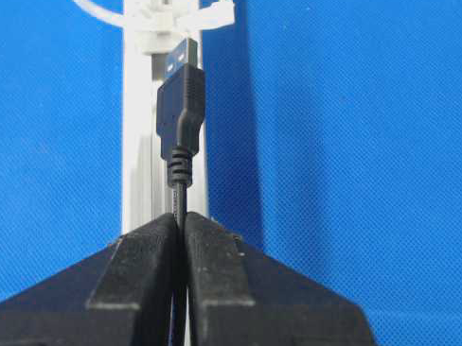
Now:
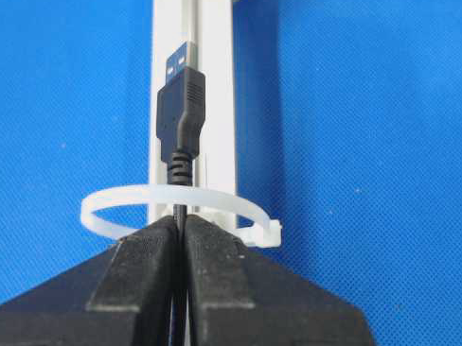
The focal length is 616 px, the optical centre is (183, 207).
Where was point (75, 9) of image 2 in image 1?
out of view
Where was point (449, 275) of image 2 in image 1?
[374, 71]
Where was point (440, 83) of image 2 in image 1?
out of view
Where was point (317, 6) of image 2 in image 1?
out of view
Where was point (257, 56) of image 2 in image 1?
out of view
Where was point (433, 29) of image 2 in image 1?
out of view
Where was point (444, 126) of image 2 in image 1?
out of view
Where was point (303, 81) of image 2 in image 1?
out of view
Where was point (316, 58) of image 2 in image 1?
out of view
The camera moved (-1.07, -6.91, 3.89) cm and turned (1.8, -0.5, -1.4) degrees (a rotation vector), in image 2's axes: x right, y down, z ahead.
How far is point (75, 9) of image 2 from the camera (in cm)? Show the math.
Match in image 1: out of view, so can't triangulate
Depth by eye ≈ 26.7 cm
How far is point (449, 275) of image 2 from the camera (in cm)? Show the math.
Match in image 1: (374, 71)
Lens distortion: small
Without the rotation = (374, 71) rotated by (-1.8, 0.5, 1.4) degrees = (382, 96)
Parallax in y = 96 - 275 = -179 px
Pixels from centre = 96 - 207 = -111 px
Depth = (focal length · move down - pixels from centre · move ahead) / parallax = (616 · (-6.91) - (-111) · 3.89) / (-179) = (-4256.56 - (-431.79)) / (-179) = -3824.77 / (-179) = 21.4 cm
